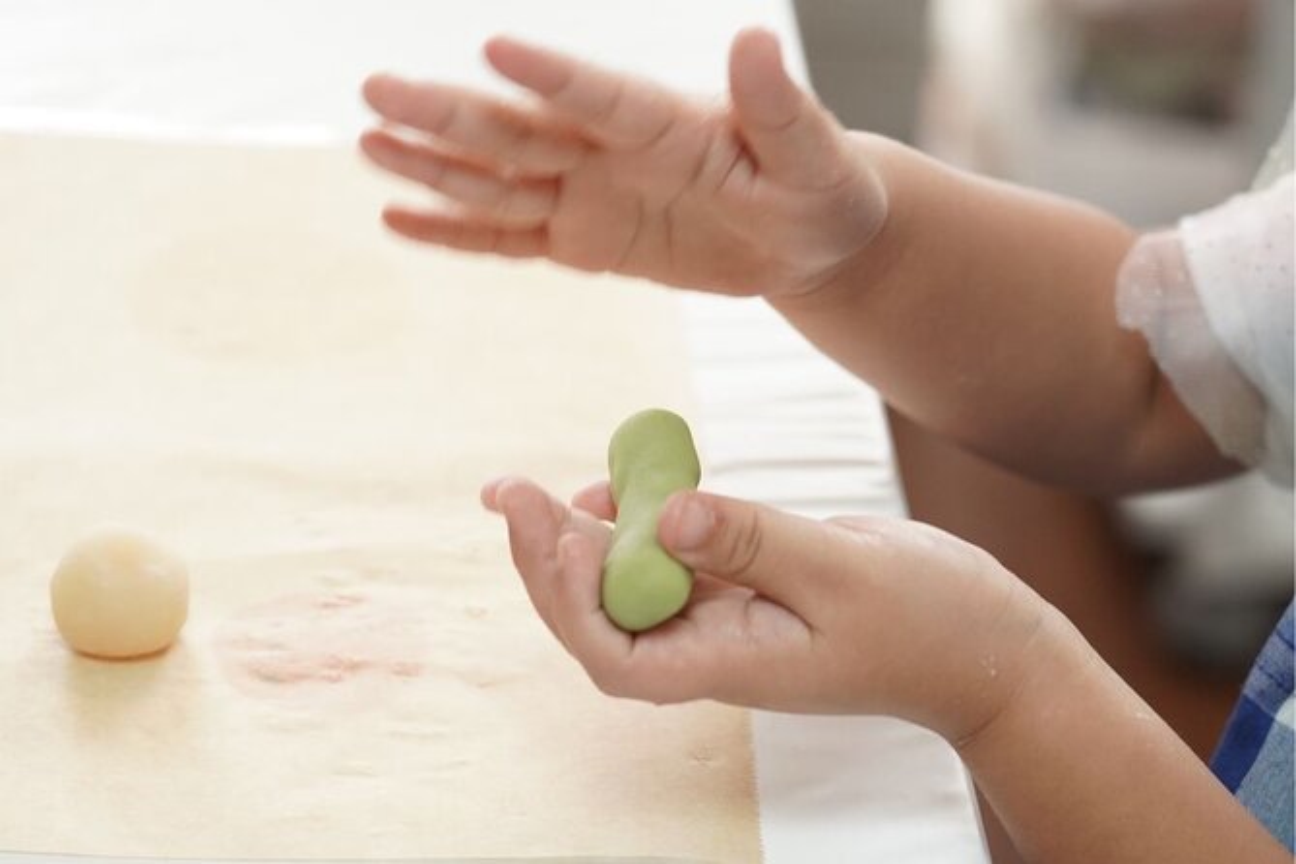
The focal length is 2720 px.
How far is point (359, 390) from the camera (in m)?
0.740
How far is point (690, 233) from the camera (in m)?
0.680
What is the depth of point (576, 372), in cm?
76.0
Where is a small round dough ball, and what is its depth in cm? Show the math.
Pixel: (121, 595)
Edges: (51, 595), (188, 593)
Apparent size = √((188 - 51)² + (595 - 593)²) = 137 px
True size ≈ 3.2 cm
Depth = focal length · true size / apparent size = 2720 · 3.2 / 137 = 63.5 cm
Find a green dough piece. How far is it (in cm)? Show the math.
Pixel: (638, 512)
Edges: (636, 632), (655, 409)
Apparent size = √((655 - 636)² + (632 - 409)²) = 224 px
True size ≈ 5.0 cm
Depth = focal length · true size / apparent size = 2720 · 5.0 / 224 = 60.7 cm
